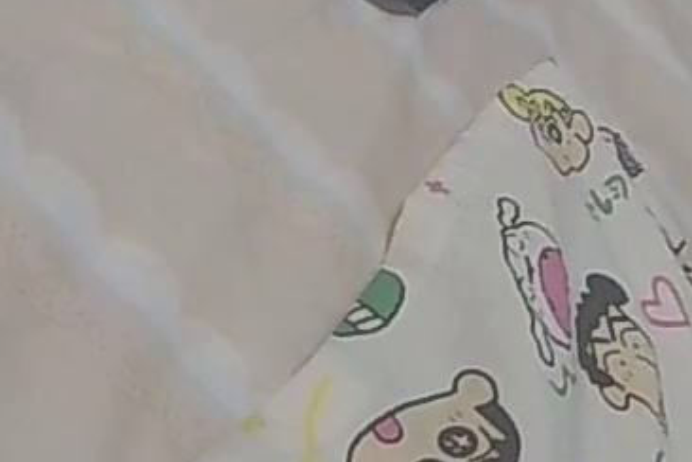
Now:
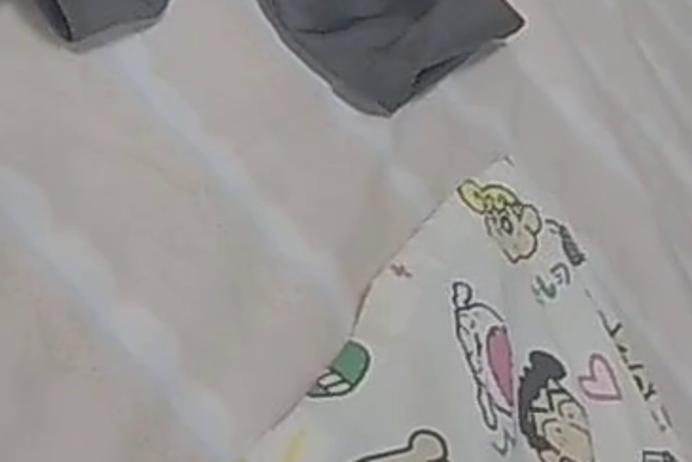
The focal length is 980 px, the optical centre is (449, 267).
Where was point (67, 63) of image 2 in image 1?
out of view
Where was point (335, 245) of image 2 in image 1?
[360, 162]
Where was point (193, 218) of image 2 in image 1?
[194, 135]
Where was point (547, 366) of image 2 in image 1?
[606, 291]
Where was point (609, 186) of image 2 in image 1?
[664, 91]
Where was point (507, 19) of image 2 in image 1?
out of view
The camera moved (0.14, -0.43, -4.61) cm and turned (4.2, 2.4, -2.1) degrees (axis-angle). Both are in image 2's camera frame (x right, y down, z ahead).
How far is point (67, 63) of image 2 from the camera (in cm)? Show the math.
In image 1: out of view, so can't triangulate
Depth ~ 31.5 cm
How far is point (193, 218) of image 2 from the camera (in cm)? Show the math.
In image 1: (194, 135)
Lens distortion: small
With the camera's turn undone = (194, 135) rotated by (-4.2, -2.4, 2.1) degrees = (156, 196)
Disparity in x = 156 - 193 = -37 px
Pixels from centre = 156 - 449 = -293 px
Depth = (focal length * move right - pixels from centre * move ahead) / disparity = (980 * 0.14 - (-293) * (-4.61)) / (-37) = (137.2 - 1350.73) / (-37) = -1213.53 / (-37) = 32.8 cm
